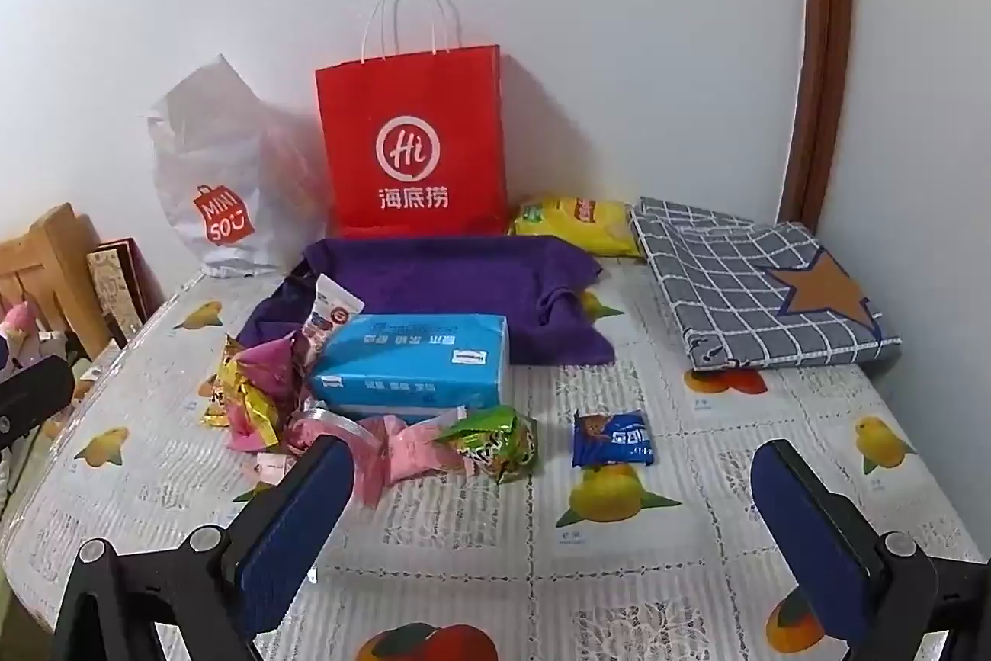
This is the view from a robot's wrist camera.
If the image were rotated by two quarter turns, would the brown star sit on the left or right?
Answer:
Left.
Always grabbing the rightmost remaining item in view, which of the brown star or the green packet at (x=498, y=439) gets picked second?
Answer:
The green packet.
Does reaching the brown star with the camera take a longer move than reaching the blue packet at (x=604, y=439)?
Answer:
Yes.
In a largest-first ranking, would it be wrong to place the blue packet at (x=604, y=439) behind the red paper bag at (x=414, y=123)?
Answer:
No.
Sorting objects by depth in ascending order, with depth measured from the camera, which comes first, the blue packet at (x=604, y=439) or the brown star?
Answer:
The blue packet.
